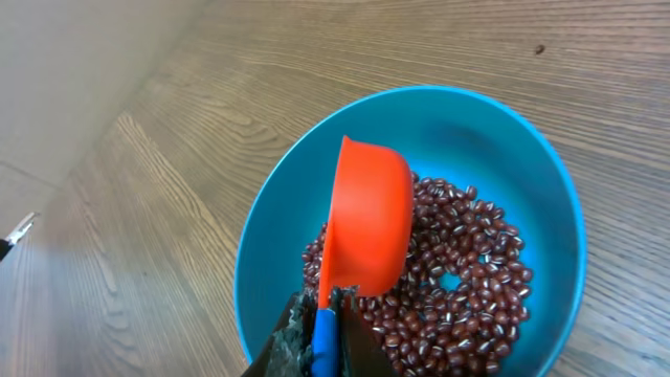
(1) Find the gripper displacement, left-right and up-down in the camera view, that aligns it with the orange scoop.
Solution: Needs 11 mm to the right and 16 mm up to point at the orange scoop.
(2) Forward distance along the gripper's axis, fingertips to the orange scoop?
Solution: 27 mm ahead.
